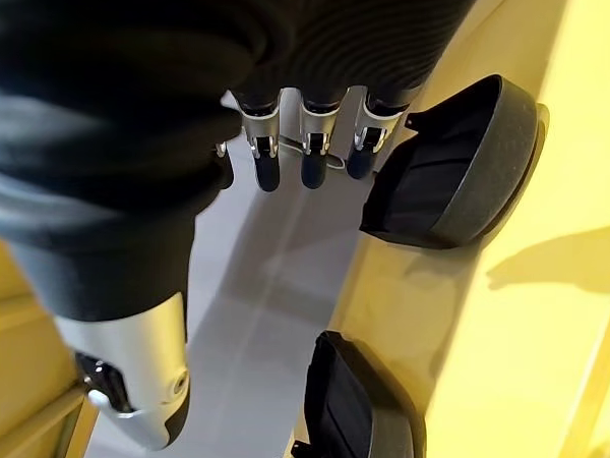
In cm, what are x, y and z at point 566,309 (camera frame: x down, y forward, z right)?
(4.5, 18.0, 14.5)

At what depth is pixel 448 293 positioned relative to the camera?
0.947 feet

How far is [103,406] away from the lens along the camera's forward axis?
72 millimetres

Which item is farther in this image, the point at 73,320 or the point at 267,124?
the point at 267,124

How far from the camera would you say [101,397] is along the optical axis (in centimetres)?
7.0

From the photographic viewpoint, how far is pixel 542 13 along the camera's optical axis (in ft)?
0.996

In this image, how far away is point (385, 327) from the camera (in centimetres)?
38.5

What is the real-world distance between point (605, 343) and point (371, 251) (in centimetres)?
37.4

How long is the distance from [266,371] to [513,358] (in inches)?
29.72

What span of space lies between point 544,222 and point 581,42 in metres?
0.141

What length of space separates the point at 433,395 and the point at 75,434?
662mm

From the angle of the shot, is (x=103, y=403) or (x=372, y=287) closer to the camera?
(x=103, y=403)

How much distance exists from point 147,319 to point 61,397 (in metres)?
0.668

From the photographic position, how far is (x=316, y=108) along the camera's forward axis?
0.154 m

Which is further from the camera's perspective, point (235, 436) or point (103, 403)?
point (235, 436)

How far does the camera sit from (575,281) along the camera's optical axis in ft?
0.597

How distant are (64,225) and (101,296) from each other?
0.054ft

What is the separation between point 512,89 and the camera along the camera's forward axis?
0.242 metres

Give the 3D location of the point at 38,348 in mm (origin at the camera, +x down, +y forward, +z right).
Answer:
(166, 433, -371)

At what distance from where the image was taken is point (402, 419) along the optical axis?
0.251 meters

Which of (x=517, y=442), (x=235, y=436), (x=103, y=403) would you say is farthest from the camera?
(x=235, y=436)

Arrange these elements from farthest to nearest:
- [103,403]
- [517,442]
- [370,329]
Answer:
[370,329]
[517,442]
[103,403]

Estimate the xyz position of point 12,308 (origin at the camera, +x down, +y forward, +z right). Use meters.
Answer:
(0.091, 0.356, -0.334)
